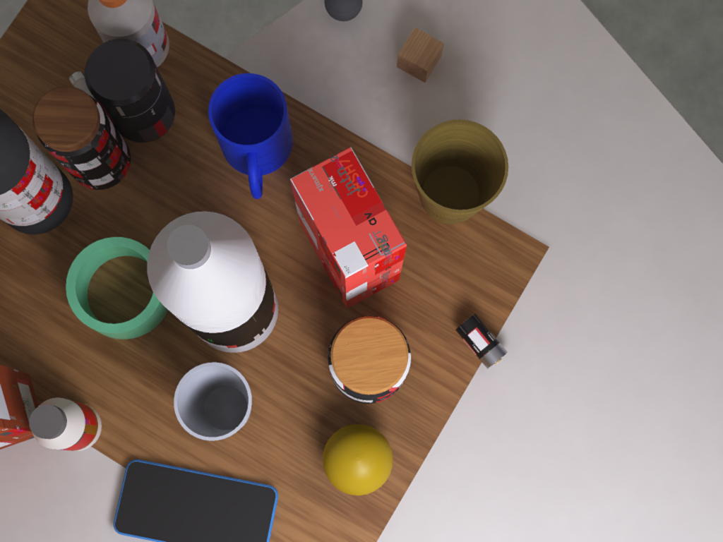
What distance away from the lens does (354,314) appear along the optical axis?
109.8cm

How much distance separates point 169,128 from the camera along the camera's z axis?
1127mm

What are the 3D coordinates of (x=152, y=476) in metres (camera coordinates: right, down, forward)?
(-0.202, 0.199, 1.060)

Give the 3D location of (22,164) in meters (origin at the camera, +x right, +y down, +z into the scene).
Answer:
(-0.295, -0.093, 0.955)

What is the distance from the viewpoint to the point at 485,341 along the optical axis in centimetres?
106.8

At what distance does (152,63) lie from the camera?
102.0 centimetres

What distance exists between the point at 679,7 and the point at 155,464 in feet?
4.654

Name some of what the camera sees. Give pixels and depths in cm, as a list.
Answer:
- ball [357, 459]: 100.6 cm
- cup [458, 169]: 112.2 cm

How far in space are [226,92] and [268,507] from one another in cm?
40.2

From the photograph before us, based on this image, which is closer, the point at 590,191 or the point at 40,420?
the point at 40,420

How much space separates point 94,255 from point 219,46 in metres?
1.024

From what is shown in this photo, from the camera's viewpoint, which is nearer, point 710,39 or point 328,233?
point 328,233

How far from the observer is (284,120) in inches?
40.70

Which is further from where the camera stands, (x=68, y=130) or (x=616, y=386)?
(x=616, y=386)

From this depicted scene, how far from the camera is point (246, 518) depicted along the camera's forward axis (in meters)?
1.053

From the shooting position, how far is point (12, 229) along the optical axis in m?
1.113

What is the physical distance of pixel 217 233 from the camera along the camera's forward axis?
836mm

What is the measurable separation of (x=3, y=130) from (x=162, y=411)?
319 millimetres
